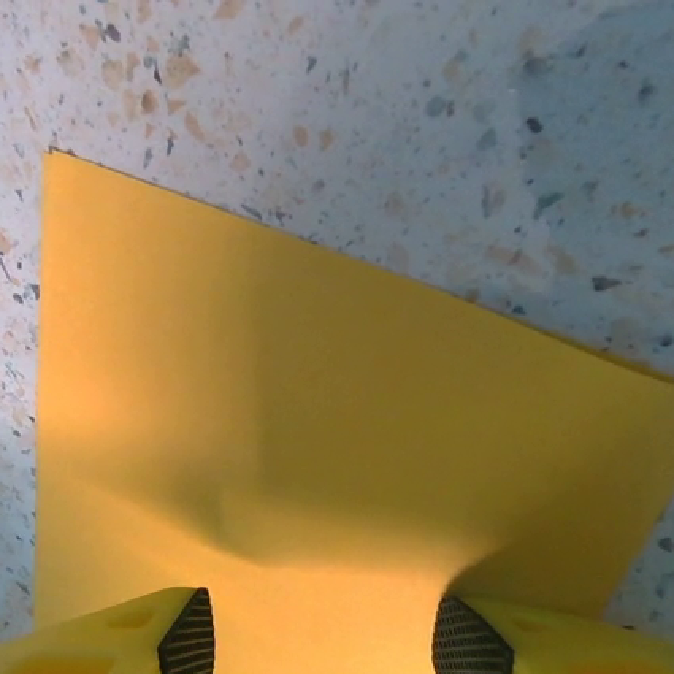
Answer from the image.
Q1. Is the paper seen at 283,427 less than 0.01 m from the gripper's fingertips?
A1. No.

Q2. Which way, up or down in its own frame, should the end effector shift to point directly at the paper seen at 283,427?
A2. Up.

